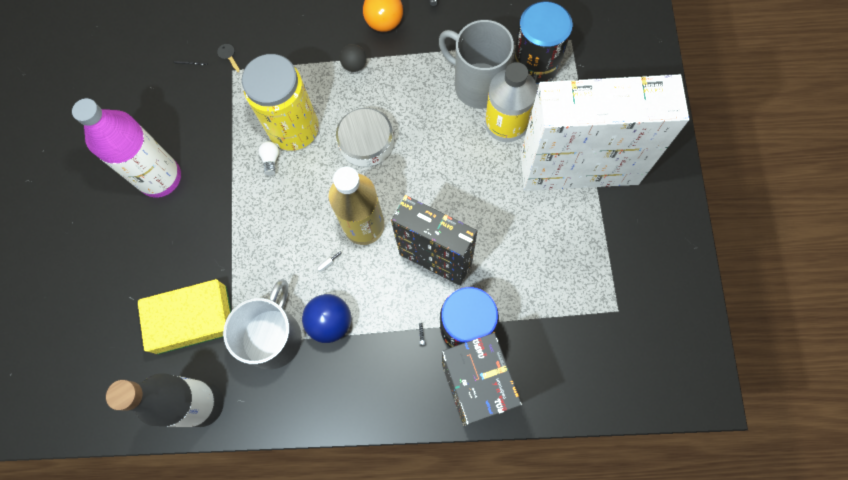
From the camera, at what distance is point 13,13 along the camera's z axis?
107.4 cm

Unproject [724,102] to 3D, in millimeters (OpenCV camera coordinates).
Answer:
(772, -353, 1645)

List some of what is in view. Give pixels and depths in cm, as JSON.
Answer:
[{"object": "box", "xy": [434, 240], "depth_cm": 76.8}, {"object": "sponge", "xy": [184, 317], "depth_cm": 87.3}]

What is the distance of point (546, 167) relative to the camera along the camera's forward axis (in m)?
0.87

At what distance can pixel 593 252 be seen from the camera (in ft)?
3.03

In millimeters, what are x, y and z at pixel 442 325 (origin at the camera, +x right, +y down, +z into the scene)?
(23, 108, 812)

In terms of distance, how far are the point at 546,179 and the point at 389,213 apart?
23.3 cm

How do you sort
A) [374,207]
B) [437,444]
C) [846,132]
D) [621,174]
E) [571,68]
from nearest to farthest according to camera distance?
[374,207], [621,174], [571,68], [437,444], [846,132]

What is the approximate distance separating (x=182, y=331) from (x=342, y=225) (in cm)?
25.9

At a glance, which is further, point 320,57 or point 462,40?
point 320,57

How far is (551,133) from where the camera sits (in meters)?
0.77

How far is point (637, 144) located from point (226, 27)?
681mm

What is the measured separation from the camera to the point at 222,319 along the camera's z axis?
2.855 ft

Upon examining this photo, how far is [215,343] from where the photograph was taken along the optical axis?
90.3 cm

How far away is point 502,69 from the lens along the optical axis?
903 mm

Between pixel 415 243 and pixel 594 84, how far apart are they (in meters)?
0.29

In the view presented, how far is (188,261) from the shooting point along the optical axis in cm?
93.9

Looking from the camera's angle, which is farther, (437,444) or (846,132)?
(846,132)
